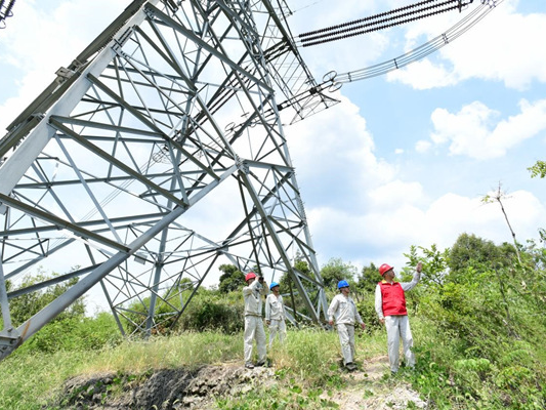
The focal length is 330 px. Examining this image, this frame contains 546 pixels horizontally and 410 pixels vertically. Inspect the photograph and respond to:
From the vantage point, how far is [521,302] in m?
4.07

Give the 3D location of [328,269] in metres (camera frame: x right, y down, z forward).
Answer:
(5.37, 6.27, 32.32)

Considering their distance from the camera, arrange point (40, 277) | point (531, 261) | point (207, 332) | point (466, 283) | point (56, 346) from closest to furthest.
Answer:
point (531, 261)
point (466, 283)
point (207, 332)
point (56, 346)
point (40, 277)

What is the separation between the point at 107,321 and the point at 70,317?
219 inches

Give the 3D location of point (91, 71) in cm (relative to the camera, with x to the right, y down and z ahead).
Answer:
(-261, -192, 461)

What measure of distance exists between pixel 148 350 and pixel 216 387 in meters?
2.53

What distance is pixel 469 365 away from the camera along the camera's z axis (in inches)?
136

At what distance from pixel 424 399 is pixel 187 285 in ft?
24.7

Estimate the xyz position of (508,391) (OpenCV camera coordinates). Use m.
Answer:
(2.43, 1.93, 3.49)

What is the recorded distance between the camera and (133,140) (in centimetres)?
603

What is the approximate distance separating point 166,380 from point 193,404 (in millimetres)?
1021

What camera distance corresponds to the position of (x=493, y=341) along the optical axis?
168 inches

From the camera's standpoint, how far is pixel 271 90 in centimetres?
953

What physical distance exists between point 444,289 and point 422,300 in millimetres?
606

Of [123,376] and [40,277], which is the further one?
[40,277]

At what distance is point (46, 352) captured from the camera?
13.4 m

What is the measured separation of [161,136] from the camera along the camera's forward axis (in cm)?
541

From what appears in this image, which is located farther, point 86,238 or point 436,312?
point 436,312

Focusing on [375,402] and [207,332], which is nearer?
[375,402]

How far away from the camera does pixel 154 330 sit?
10.9 metres

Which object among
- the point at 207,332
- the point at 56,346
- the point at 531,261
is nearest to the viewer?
the point at 531,261

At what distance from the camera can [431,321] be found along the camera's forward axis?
5.65m

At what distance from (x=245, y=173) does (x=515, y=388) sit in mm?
5587
